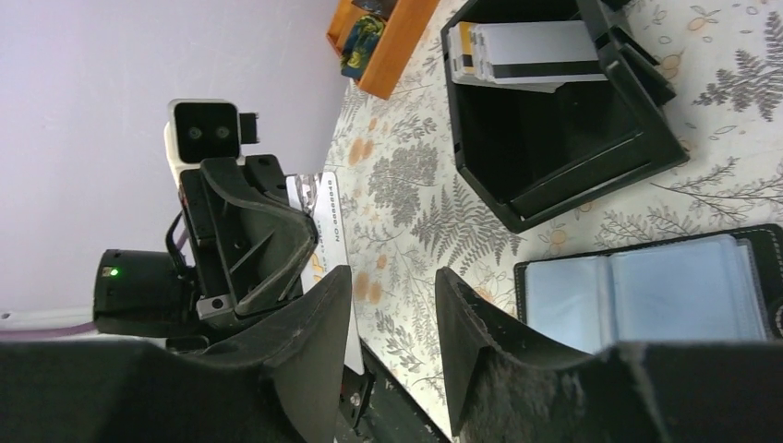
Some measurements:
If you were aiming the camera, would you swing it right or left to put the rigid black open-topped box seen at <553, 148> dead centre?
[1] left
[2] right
2
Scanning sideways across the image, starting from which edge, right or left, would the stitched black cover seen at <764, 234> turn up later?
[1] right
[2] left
2
